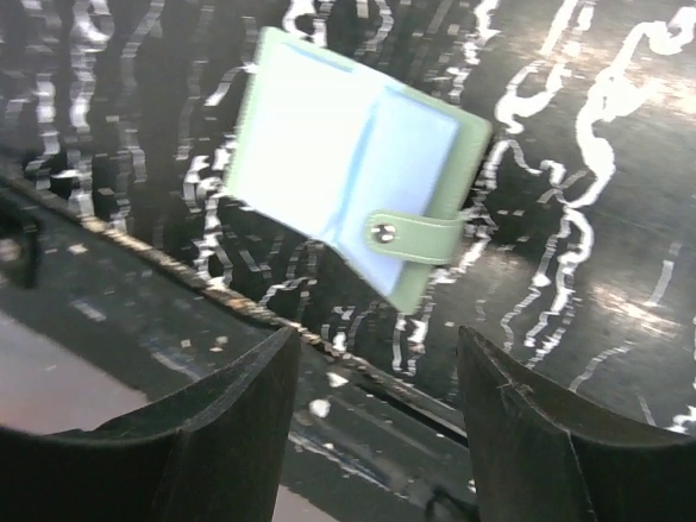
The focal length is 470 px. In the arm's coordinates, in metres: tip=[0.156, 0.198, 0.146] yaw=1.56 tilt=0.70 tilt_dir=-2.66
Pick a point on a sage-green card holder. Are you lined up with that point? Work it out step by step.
Sage-green card holder: pixel (350, 156)
Spot straight below the gripper: (463, 258)
Gap right in the picture: about -0.064 m
Gap up in the picture: about 0.056 m
Picture right, in the arm's axes = (cos(yaw), sin(yaw)) = (cos(1.56), sin(1.56)) = (0.011, 1.000)
Picture up, in the arm's axes = (-sin(yaw), cos(yaw)) = (-1.000, 0.011)
Move = gap right * picture right + gap up * picture up = -0.064 * (0.011, 1.000) + 0.056 * (-1.000, 0.011) = (-0.057, -0.063) m
New position = tip + move = (0.156, 0.198) + (-0.057, -0.063) = (0.099, 0.135) m
Length of the move = sqrt((-0.057)^2 + (-0.063)^2) = 0.085 m
Lined up (within 0.02 m)? 0.085 >= 0.02, so no
